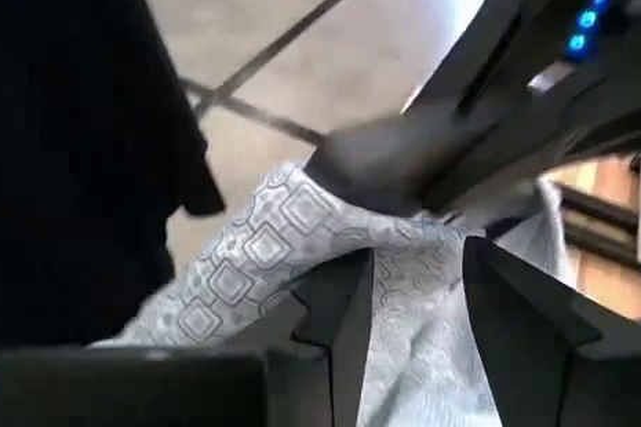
Operator: I need to center on the black fabric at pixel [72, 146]. Shift left or right?
Robot: Left
Operator: Say the depth of the black fabric.
Robot: 0.265 m
